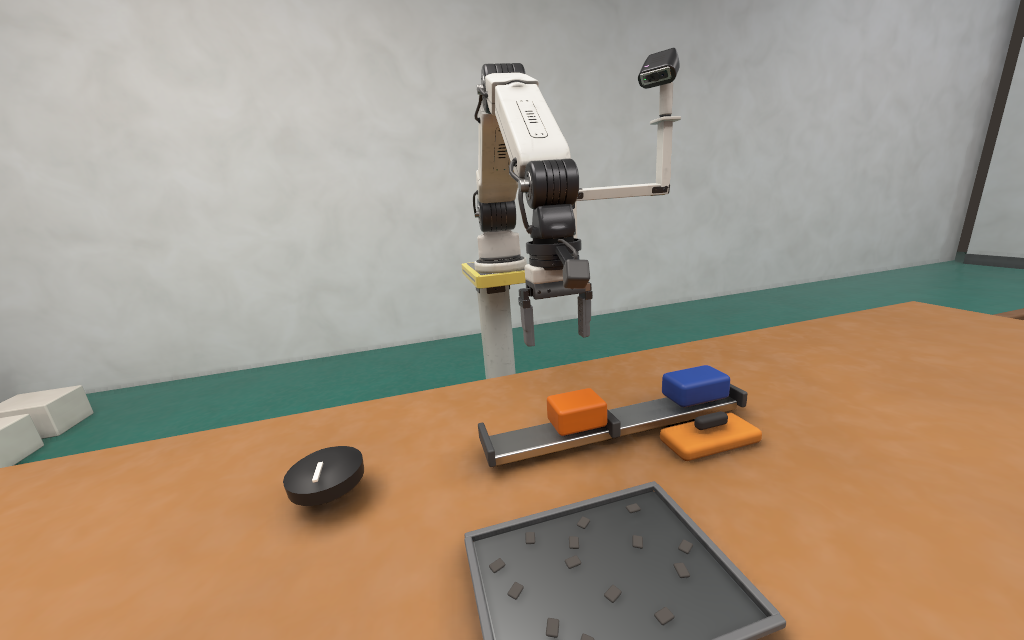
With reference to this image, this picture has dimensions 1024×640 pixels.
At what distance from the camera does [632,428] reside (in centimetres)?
57.1

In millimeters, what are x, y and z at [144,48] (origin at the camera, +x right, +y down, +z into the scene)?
(-2470, -1825, 2611)

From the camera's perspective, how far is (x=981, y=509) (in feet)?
1.37

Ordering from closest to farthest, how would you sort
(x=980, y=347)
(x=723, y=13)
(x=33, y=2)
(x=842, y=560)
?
(x=842, y=560) < (x=980, y=347) < (x=33, y=2) < (x=723, y=13)

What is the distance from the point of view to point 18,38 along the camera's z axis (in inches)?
96.26

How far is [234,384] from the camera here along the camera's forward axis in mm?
3000

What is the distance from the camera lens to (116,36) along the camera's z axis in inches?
100.79

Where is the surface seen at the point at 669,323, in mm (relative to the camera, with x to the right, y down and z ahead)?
(1474, 33, 3635)

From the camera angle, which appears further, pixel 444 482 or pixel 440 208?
pixel 440 208

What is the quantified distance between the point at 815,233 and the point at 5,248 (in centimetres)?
731.7

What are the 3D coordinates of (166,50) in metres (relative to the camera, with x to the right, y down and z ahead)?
(-2.350, -1.833, 2.643)

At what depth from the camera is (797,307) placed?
3.82 meters

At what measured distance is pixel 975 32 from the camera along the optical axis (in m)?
4.41

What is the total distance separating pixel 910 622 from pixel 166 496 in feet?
2.72

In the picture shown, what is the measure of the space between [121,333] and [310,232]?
63.16 inches

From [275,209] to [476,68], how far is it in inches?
77.47

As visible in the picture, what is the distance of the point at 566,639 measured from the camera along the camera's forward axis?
1.012ft

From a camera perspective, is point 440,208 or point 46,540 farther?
point 440,208

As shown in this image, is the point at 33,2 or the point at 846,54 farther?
the point at 846,54

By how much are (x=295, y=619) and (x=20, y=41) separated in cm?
411.5

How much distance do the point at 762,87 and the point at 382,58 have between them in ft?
11.90

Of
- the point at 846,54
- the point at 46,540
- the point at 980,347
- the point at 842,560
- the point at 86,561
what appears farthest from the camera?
the point at 846,54

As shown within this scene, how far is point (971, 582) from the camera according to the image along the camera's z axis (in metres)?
0.34
